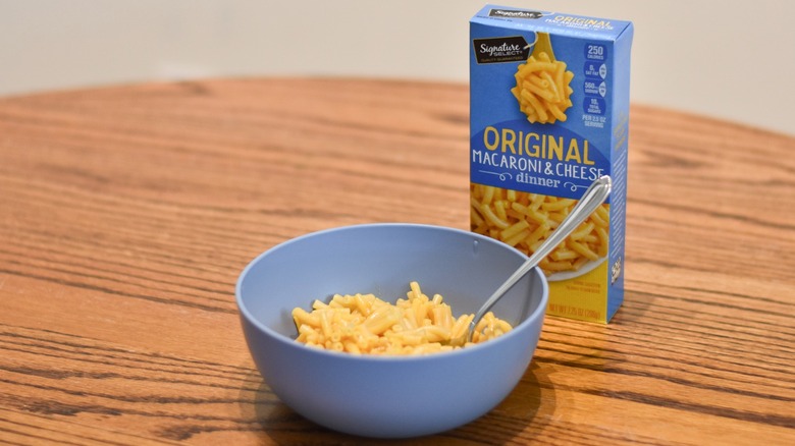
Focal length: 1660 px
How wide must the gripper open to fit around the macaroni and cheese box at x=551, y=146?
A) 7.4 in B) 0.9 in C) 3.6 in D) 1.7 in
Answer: C
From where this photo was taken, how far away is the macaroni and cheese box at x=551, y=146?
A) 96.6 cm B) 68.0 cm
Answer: A
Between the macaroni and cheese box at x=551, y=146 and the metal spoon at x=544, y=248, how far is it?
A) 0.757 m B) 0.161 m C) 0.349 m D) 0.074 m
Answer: D
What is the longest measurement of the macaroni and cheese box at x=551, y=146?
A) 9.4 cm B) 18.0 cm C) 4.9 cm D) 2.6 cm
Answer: B
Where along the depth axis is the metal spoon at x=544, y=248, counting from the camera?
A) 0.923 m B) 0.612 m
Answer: A
